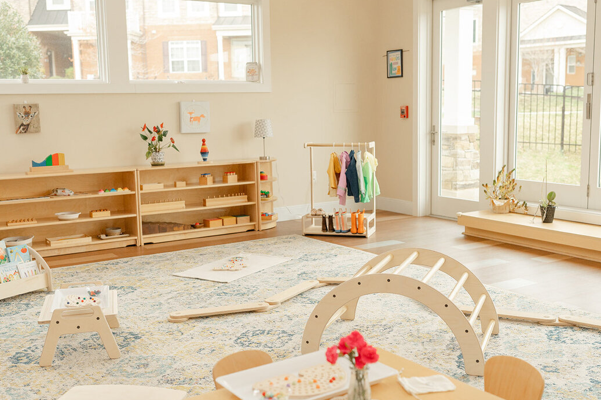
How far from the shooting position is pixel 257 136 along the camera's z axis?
6.71 metres

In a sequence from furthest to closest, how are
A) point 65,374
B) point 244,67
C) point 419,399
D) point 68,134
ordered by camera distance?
point 244,67 > point 68,134 > point 65,374 > point 419,399

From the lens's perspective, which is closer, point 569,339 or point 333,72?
point 569,339

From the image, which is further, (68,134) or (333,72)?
(333,72)

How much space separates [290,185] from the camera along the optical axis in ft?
24.1

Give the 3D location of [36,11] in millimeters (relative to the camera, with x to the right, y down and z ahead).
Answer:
(-2523, -1804, 5906)

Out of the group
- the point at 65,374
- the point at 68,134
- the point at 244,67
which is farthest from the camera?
the point at 244,67

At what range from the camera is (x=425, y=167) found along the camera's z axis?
743 cm

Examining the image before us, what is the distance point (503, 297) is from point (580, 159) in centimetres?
243

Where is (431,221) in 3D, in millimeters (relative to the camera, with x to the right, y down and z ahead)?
(1487, 248, 7058)

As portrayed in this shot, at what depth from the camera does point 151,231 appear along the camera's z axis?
618 centimetres

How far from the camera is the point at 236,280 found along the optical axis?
4.72m

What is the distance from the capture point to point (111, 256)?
5.58 meters

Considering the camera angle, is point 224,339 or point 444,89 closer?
point 224,339

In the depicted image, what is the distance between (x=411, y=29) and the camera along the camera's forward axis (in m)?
7.30

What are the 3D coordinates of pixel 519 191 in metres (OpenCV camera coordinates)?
(2.28, -0.09, 6.48)

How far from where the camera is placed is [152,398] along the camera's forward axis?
102 inches

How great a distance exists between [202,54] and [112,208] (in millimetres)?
1954

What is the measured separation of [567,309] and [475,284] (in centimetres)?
95

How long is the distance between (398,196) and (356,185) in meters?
1.65

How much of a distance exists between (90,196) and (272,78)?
2.52 m

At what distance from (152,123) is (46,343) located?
11.9ft

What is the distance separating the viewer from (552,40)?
19.7 ft
